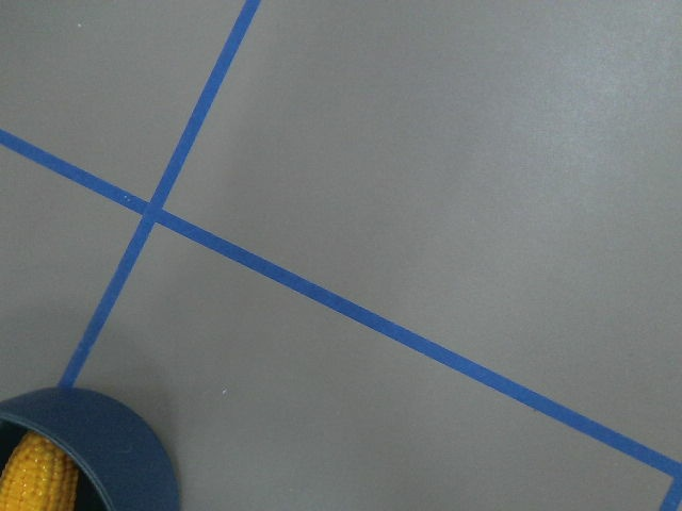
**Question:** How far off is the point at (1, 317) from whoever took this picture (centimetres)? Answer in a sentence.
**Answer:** The point at (1, 317) appears at a camera distance of 35.0 cm.

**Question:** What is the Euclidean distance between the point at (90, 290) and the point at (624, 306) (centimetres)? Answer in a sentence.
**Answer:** The point at (90, 290) and the point at (624, 306) are 36.3 cm apart.

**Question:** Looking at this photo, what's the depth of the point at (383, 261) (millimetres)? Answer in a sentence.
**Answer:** The point at (383, 261) has a depth from the camera of 334 mm.

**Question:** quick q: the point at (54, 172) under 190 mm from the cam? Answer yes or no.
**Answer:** No

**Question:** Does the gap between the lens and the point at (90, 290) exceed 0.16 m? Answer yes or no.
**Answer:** Yes

